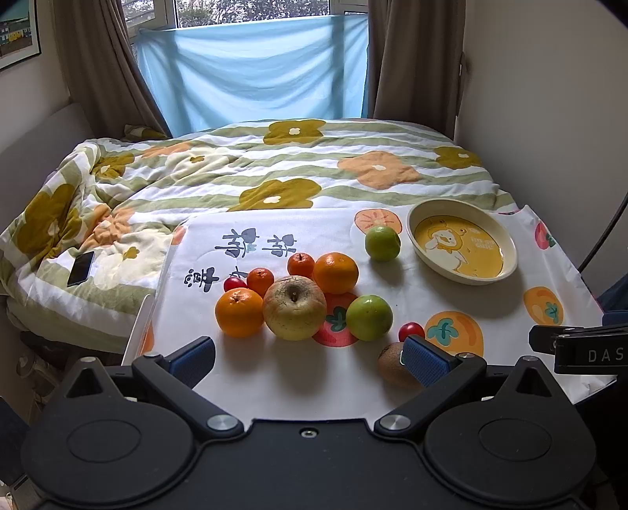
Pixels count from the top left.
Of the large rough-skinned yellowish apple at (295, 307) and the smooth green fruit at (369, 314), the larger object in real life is the large rough-skinned yellowish apple.
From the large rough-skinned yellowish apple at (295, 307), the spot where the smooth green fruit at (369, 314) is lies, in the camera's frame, 8.0 cm to the right, 1.0 cm down and 1.0 cm forward.
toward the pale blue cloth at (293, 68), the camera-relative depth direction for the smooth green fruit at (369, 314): farther
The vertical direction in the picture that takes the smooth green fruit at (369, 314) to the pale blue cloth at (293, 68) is up.
